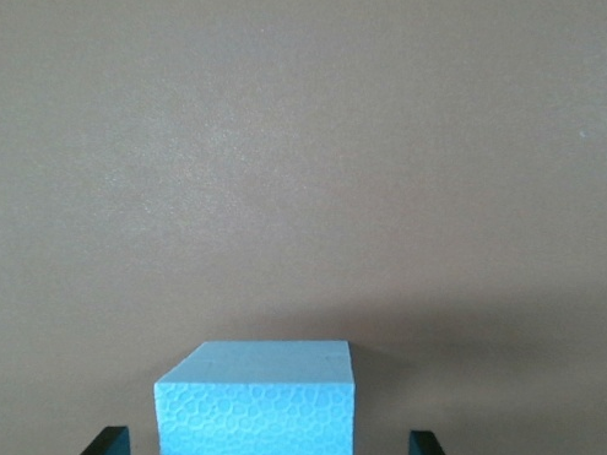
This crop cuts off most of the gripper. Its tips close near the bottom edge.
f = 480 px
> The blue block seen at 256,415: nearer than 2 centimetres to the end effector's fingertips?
no
